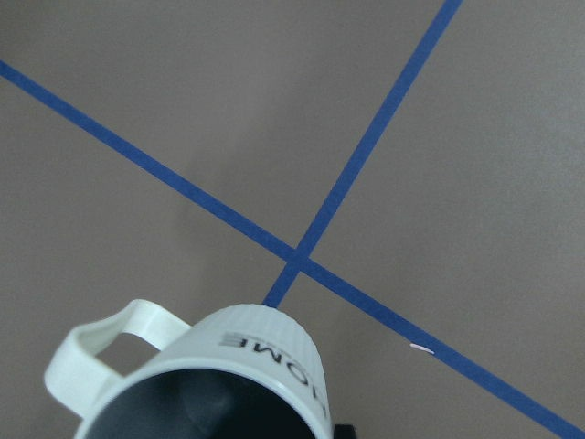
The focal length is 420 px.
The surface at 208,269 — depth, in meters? 0.285m.
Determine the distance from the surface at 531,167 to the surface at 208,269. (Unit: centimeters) 21.8cm.
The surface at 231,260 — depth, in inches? 11.2in.
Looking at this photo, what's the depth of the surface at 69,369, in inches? 5.3in.
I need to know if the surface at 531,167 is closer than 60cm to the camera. Yes.
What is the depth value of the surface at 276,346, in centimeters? 13.0cm.
